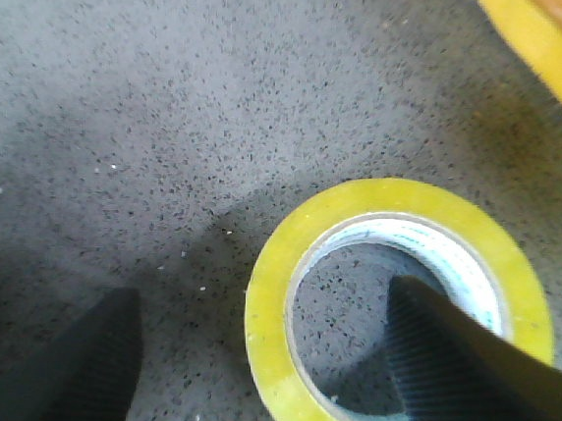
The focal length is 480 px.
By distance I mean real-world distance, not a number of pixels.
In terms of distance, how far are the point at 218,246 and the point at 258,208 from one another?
0.03 m

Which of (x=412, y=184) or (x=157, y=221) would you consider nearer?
(x=412, y=184)

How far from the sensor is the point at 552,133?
10.26 inches

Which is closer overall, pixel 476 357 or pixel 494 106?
pixel 476 357

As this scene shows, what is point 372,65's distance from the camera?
0.27 meters

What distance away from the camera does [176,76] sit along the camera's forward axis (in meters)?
0.28

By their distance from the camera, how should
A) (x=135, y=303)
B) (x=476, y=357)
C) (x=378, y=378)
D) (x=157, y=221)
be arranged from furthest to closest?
1. (x=157, y=221)
2. (x=378, y=378)
3. (x=135, y=303)
4. (x=476, y=357)

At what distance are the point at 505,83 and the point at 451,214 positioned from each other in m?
0.11

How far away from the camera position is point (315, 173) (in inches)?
10.18

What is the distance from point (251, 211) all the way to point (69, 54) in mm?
150

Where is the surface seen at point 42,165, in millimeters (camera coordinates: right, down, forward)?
(-131, -25, 264)

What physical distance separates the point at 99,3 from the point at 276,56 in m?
0.12

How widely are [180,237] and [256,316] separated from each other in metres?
0.08

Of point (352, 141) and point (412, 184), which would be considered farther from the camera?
point (352, 141)

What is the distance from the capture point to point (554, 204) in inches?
9.87

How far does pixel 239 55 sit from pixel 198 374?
0.18 metres

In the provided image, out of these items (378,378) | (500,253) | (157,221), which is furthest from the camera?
(157,221)

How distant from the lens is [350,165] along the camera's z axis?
10.16 inches

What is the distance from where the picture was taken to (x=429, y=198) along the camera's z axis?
0.20 meters

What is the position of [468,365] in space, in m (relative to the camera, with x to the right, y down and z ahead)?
(0.030, 0.025, 0.080)

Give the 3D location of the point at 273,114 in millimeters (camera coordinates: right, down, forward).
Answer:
(-4, -54, 270)

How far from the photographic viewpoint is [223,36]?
286 millimetres

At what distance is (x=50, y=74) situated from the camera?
282mm
